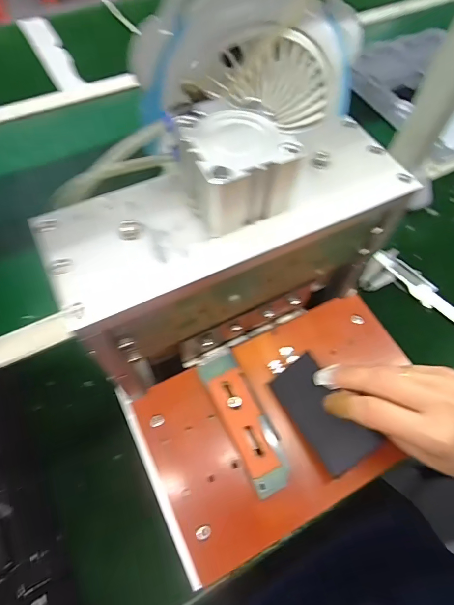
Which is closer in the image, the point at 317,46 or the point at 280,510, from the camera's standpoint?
the point at 280,510

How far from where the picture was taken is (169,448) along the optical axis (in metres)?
0.28

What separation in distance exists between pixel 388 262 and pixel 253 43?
30.8cm

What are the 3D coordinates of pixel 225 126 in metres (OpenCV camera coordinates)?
(-0.001, -0.092, 0.189)

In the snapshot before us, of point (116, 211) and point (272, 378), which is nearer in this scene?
point (116, 211)

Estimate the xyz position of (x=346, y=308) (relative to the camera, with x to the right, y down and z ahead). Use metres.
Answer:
(0.113, 0.006, 0.341)

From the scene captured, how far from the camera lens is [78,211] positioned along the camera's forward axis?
210 millimetres

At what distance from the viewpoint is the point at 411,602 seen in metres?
0.39

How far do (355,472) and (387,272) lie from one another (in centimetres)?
29.5

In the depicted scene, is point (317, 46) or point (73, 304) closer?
point (73, 304)

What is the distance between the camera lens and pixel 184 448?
0.28 metres

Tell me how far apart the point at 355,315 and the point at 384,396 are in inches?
4.49

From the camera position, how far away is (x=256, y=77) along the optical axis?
1.243 feet

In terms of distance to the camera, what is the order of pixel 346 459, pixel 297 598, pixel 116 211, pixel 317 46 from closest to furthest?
pixel 116 211
pixel 346 459
pixel 317 46
pixel 297 598

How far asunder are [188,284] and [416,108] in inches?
17.55

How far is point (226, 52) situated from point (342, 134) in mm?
187

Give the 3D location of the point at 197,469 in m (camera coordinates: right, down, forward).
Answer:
(-0.023, 0.126, 0.272)

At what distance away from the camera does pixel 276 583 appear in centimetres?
43.0

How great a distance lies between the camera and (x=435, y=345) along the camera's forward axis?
46.5cm

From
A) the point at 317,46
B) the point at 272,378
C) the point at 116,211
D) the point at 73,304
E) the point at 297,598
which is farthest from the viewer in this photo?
the point at 297,598

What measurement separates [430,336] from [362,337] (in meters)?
0.20

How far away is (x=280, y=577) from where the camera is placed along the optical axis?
433mm

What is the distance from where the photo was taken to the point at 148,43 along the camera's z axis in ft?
1.17
